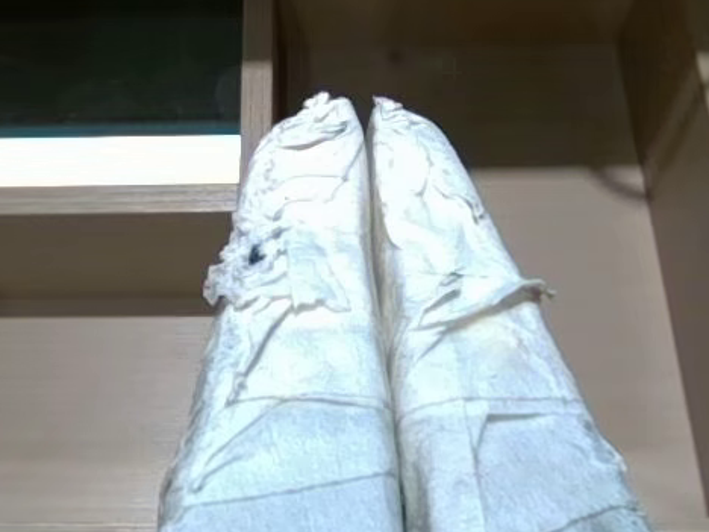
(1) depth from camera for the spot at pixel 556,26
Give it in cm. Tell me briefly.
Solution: 71.4 cm.
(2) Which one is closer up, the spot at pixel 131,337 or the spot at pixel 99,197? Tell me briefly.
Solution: It's the spot at pixel 99,197.
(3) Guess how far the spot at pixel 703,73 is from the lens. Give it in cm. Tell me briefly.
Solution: I'd say 58.5 cm.
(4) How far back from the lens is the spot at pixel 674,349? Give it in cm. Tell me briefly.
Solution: I'd estimate 64.1 cm.
